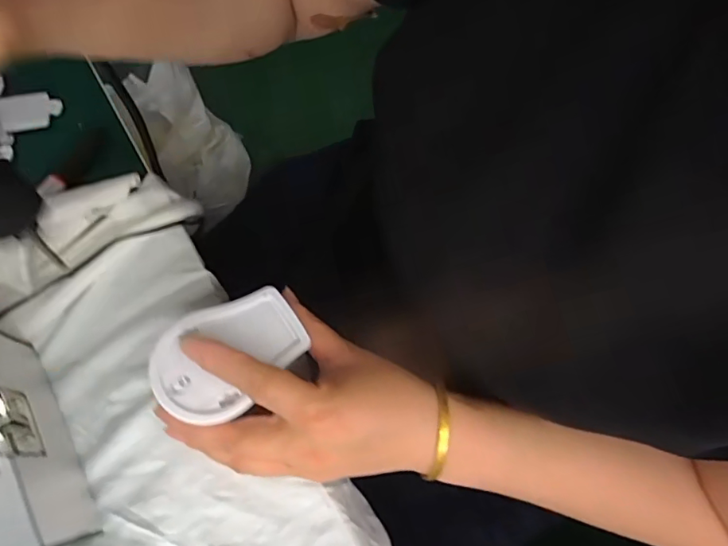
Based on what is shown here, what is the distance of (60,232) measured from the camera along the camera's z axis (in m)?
0.339

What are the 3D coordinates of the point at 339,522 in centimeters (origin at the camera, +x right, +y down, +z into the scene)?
(-1.5, 15.0, 31.4)

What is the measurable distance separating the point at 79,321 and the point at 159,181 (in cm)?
11.5

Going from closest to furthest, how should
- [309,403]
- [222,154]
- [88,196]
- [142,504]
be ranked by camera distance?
[309,403] < [142,504] < [88,196] < [222,154]

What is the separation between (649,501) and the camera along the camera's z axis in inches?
12.56

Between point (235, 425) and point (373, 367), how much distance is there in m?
0.083

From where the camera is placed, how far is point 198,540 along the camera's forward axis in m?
0.300

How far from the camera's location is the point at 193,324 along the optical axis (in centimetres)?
29.4

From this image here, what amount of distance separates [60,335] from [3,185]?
5.68 inches

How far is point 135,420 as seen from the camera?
0.320 meters

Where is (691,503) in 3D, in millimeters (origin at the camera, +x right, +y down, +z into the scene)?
(185, 131, 314)

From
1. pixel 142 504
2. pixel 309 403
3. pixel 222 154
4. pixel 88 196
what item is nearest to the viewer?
pixel 309 403

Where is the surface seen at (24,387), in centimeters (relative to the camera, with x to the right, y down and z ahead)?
(-21.2, 7.1, 30.7)

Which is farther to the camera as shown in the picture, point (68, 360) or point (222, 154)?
point (222, 154)

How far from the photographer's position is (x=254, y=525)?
0.307m

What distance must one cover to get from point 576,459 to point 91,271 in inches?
12.61

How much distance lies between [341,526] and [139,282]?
0.673 ft

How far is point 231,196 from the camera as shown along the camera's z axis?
1.001 m

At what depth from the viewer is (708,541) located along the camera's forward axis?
0.337 m

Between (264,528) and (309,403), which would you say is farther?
(264,528)

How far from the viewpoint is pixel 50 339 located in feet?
1.061

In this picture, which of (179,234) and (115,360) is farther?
(179,234)
